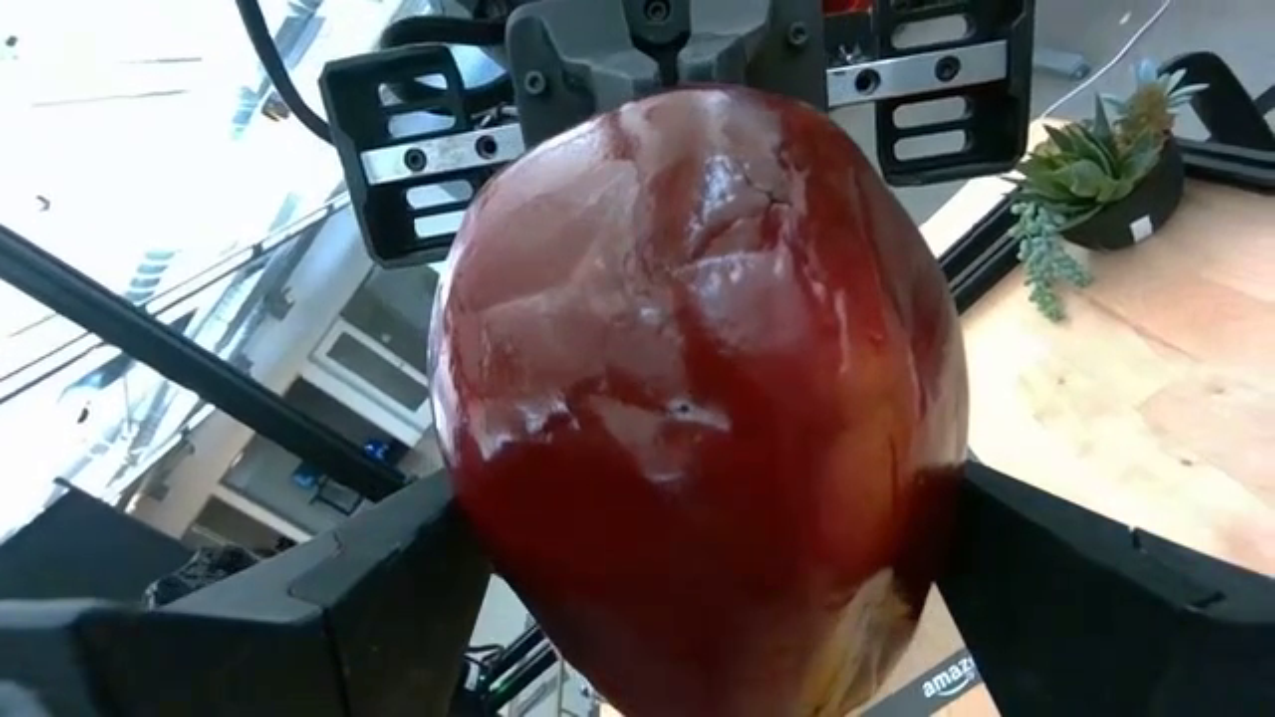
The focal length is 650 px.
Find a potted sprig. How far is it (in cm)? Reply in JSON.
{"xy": [1100, 182], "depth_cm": 45.5}
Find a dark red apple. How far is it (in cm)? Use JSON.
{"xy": [702, 399], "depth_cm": 6.6}
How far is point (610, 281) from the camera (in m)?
0.07
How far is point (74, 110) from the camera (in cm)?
284.5
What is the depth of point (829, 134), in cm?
7.8
